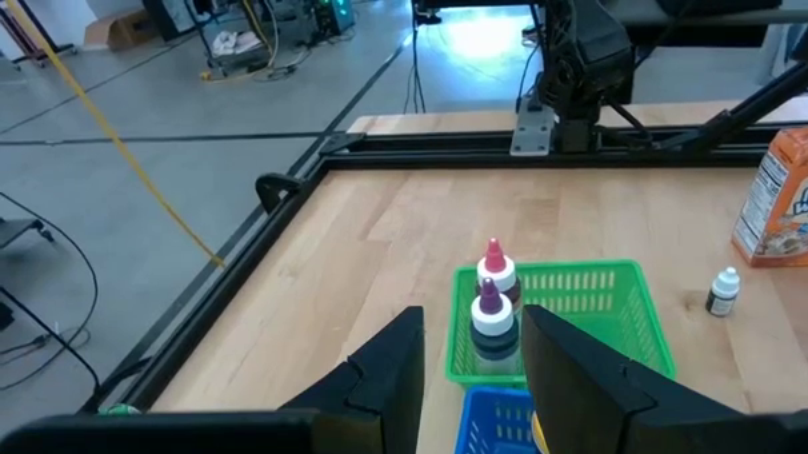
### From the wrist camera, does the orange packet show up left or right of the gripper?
Right

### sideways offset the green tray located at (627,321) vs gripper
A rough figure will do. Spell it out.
Right fifteen centimetres

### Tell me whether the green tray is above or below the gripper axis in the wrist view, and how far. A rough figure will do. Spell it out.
Down twelve centimetres

